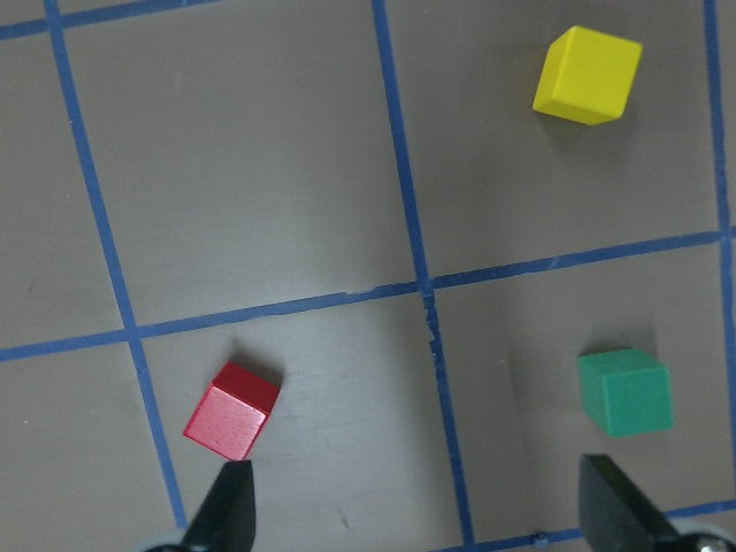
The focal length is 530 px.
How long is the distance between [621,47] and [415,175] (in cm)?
15.6

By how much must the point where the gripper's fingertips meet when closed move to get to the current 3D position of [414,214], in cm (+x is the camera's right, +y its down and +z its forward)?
(1.9, -10.4, 23.8)

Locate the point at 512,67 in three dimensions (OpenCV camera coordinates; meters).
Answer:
(0.100, -0.149, 0.381)

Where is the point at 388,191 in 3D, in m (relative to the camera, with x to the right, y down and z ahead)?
(0.011, -0.062, 0.394)

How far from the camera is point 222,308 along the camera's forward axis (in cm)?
40.8

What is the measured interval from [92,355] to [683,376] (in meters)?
0.47

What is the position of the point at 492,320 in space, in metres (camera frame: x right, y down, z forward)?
(0.093, 0.035, 0.415)

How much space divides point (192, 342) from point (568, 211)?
0.30 meters

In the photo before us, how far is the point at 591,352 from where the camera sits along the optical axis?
42.4cm

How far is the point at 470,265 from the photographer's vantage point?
0.41 meters

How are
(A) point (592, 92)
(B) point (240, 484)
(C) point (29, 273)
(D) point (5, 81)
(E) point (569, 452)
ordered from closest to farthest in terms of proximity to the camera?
(B) point (240, 484)
(A) point (592, 92)
(D) point (5, 81)
(C) point (29, 273)
(E) point (569, 452)

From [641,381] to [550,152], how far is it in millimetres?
181

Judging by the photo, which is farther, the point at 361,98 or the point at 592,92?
the point at 361,98

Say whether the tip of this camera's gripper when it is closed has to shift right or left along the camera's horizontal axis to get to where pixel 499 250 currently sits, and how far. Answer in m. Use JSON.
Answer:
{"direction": "right", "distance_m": 0.085}

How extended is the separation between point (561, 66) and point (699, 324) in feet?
0.77

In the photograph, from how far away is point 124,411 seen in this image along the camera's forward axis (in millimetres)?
422

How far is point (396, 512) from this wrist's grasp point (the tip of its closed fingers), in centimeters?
31.7

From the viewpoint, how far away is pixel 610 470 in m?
0.13

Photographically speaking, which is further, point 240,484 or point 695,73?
point 695,73

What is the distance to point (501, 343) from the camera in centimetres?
41.9

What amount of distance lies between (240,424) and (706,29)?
441mm

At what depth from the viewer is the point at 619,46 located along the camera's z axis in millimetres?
340

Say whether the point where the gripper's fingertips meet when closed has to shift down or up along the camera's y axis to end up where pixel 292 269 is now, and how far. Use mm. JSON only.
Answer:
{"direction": "up", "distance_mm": 63}

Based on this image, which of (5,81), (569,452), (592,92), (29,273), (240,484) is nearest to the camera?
(240,484)

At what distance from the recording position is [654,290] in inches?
16.31

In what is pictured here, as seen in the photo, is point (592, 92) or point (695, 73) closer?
point (592, 92)

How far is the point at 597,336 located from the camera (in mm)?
421
